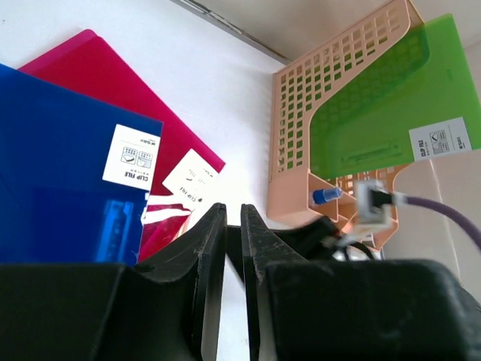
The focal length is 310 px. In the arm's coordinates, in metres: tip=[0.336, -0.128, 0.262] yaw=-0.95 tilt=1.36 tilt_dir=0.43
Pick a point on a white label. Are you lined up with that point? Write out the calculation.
White label: pixel (131, 160)
Going straight down, the gripper lands at: (84, 260)
Error right in the picture ≈ 0.023 m
Error up in the picture ≈ 0.110 m
Picture right, in the arm's axes = (cos(yaw), sin(yaw)) = (cos(-0.95), sin(-0.95)) = (0.582, -0.813)
Picture up, in the arm's axes = (-sin(yaw), cos(yaw)) = (0.813, 0.582)
Move = error right × picture right + error up × picture up = 0.023 × (0.582, -0.813) + 0.110 × (0.813, 0.582) = (0.103, 0.045) m
Target = tip + move = (0.336, -0.128) + (0.103, 0.045) = (0.439, -0.083) m
Length of the move = √(0.103² + 0.045²) = 0.112 m
Lined up (within 0.02 m)? 0.112 ≥ 0.02, so no
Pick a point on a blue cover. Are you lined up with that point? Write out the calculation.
Blue cover: pixel (55, 212)
Going straight down, the gripper lands at: (84, 260)
Error right in the picture ≈ -0.036 m
Error up in the picture ≈ 0.042 m
Picture right, in the arm's axes = (cos(yaw), sin(yaw)) = (cos(-0.95), sin(-0.95)) = (0.582, -0.813)
Picture up, in the arm's axes = (-sin(yaw), cos(yaw)) = (0.813, 0.582)
Move = error right × picture right + error up × picture up = -0.036 × (0.582, -0.813) + 0.042 × (0.813, 0.582) = (0.013, 0.054) m
Target = tip + move = (0.336, -0.128) + (0.013, 0.054) = (0.349, -0.074) m
Length of the move = √(0.013² + 0.054²) = 0.056 m
Lined up (within 0.02 m)? 0.056 ≥ 0.02, so no
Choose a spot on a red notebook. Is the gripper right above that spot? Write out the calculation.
Red notebook: pixel (83, 65)
Going straight down, the gripper lands at: (84, 260)
Error right in the picture ≈ -0.044 m
Error up in the picture ≈ 0.219 m
Picture right, in the arm's axes = (cos(yaw), sin(yaw)) = (cos(-0.95), sin(-0.95)) = (0.582, -0.813)
Picture up, in the arm's axes = (-sin(yaw), cos(yaw)) = (0.813, 0.582)
Move = error right × picture right + error up × picture up = -0.044 × (0.582, -0.813) + 0.219 × (0.813, 0.582) = (0.152, 0.163) m
Target = tip + move = (0.336, -0.128) + (0.152, 0.163) = (0.488, 0.035) m
Length of the move = √(0.152² + 0.163²) = 0.223 m
Lined up (within 0.02 m)? 0.223 ≥ 0.02, so no
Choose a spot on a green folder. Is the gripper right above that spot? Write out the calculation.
Green folder: pixel (411, 109)
Going straight down, the gripper lands at: (84, 260)
Error right in the picture ≈ 0.372 m
Error up in the picture ≈ 0.237 m
Picture right, in the arm's axes = (cos(yaw), sin(yaw)) = (cos(-0.95), sin(-0.95)) = (0.582, -0.813)
Picture up, in the arm's axes = (-sin(yaw), cos(yaw)) = (0.813, 0.582)
Move = error right × picture right + error up × picture up = 0.372 × (0.582, -0.813) + 0.237 × (0.813, 0.582) = (0.409, -0.165) m
Target = tip + move = (0.336, -0.128) + (0.409, -0.165) = (0.745, -0.293) m
Length of the move = √(0.409² + (-0.165)²) = 0.441 m
Lined up (within 0.02 m)? 0.441 ≥ 0.02, so no
